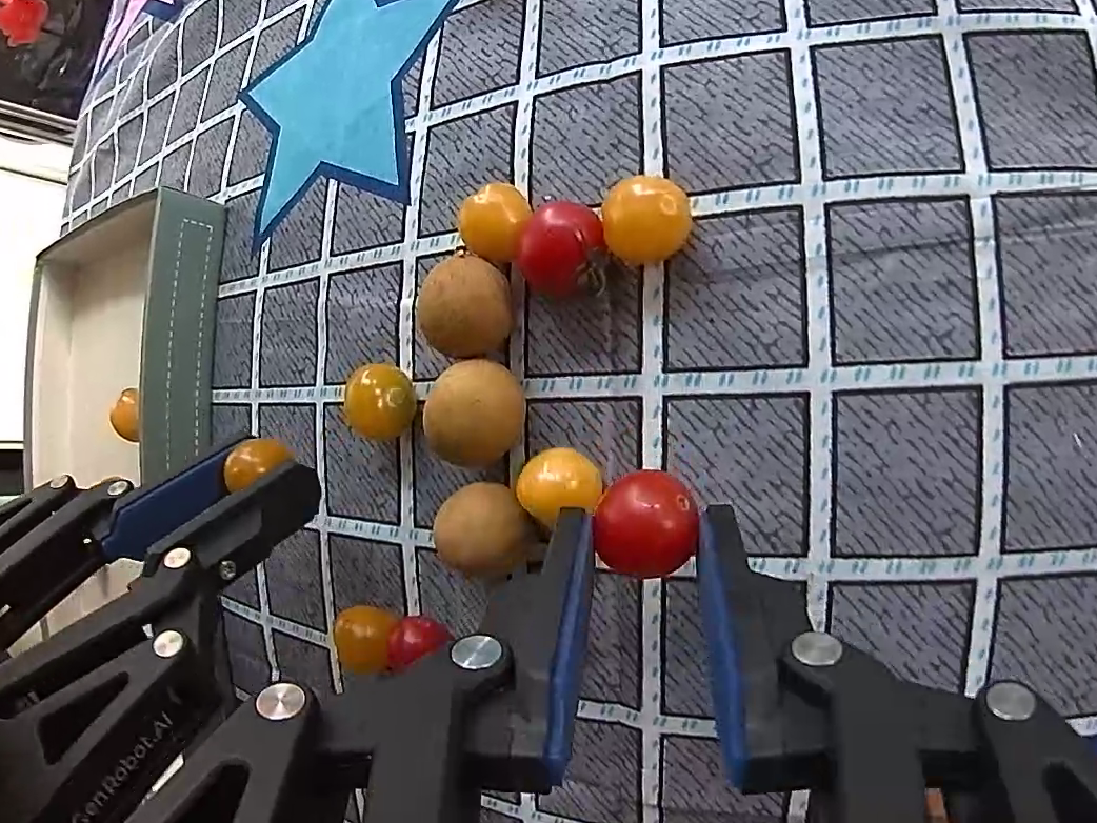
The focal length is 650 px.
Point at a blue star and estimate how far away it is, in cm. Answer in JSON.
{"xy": [332, 105], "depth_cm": 20.9}
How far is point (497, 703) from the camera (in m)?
0.071
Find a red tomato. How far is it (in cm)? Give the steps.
Location: (647, 514)
Edge pixels: (645, 470), (645, 578)
Size in pixels = 578 − 470 = 108 px
Physical size ≈ 2.1 cm
Depth = focal length × physical size ÷ size in pixels = 650 × 2.1 ÷ 108 = 12.6 cm
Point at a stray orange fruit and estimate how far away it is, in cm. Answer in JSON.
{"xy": [250, 462], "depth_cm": 15.2}
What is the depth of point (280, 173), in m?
0.218
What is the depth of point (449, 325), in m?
0.154
